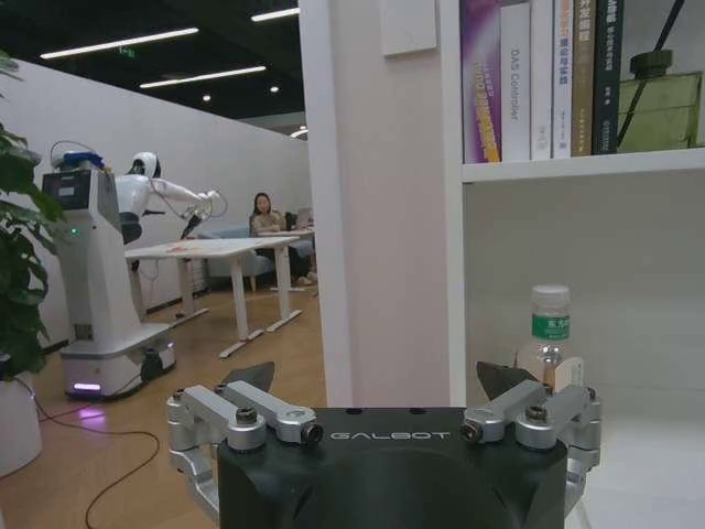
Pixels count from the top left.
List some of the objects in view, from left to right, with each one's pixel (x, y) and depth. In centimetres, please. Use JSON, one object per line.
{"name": "green potted plant", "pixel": [28, 215], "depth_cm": 177.7}
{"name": "white robot", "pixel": [112, 353], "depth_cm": 238.8}
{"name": "white table", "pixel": [183, 251], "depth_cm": 322.0}
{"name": "gray sofa", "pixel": [255, 266], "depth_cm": 515.2}
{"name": "purple book", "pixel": [479, 19], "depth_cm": 48.0}
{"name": "white book", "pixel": [514, 18], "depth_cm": 47.0}
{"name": "white book", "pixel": [542, 15], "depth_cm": 45.9}
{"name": "clear plastic bottle", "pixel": [549, 346], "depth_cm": 49.2}
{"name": "white book", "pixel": [560, 60], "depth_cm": 46.2}
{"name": "brown book", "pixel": [576, 128], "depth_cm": 46.9}
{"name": "black book", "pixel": [609, 25], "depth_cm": 44.4}
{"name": "white table", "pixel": [650, 474], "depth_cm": 47.3}
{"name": "green glass bottle", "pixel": [666, 112], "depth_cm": 49.4}

